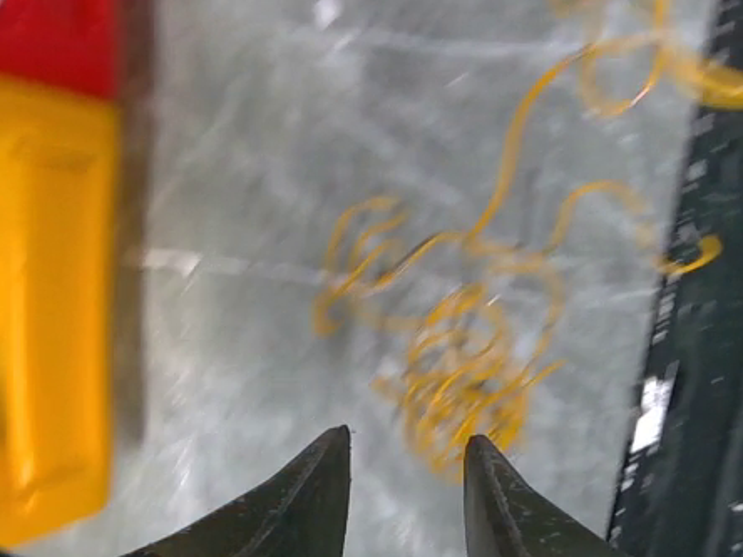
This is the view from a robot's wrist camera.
Question: The yellow coil is the target. Which way does the yellow plastic bin near <5, 158> have to move in the image to reach it, right or left?
Answer: right

Question: Would moving right or moving left take the gripper away from the red bin near <30, 22>?
Answer: right

Question: Would getting the yellow coil to the yellow plastic bin near <5, 158> involve moving it closer to the camera or farther from the camera?
Answer: closer

